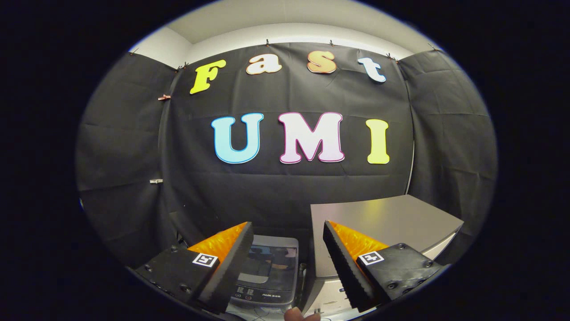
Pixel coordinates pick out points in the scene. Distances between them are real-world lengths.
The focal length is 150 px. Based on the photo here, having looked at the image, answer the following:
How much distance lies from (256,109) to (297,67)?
43.4 centimetres

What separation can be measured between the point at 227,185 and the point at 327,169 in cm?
58.0

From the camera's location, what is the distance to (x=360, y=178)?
2.503 feet

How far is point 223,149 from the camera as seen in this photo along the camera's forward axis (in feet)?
2.569

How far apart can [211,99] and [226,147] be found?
1.370 ft

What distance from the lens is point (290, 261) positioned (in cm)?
40.1

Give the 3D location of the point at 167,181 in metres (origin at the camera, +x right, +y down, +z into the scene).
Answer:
(-0.915, 0.126, 0.806)

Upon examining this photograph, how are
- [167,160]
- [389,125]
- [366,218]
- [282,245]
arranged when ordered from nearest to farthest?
[366,218]
[282,245]
[389,125]
[167,160]

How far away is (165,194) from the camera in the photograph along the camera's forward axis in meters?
0.789

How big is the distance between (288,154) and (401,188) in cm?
78.1

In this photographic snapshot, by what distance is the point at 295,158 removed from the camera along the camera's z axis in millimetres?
774

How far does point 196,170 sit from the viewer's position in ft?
2.642

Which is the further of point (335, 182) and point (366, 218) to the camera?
point (335, 182)

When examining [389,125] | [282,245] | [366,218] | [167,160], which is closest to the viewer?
[366,218]

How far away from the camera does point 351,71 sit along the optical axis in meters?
0.707

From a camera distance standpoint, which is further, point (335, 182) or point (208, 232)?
point (208, 232)

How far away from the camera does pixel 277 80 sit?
74.4cm

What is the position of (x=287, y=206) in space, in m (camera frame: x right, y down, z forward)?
(-0.013, 0.257, 0.798)

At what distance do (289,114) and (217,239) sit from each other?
0.771m

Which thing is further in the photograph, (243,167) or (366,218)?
(243,167)

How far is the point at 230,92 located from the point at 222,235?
37.49 inches

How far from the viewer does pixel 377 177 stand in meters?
0.756

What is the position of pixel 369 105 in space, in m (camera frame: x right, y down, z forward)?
(0.490, -0.426, 0.719)
